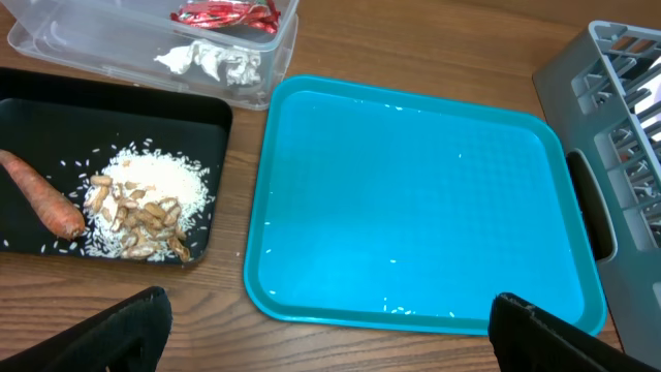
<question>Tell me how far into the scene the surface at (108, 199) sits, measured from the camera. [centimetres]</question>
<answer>33.4 centimetres.</answer>
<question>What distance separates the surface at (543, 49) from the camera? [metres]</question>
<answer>0.583 metres.</answer>
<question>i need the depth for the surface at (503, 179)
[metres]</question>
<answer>0.447 metres.</answer>
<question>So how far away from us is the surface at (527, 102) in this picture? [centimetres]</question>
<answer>51.9 centimetres.</answer>
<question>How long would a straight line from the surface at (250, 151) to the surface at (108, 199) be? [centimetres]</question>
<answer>15.3 centimetres.</answer>
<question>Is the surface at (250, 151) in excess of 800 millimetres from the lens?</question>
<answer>No.</answer>
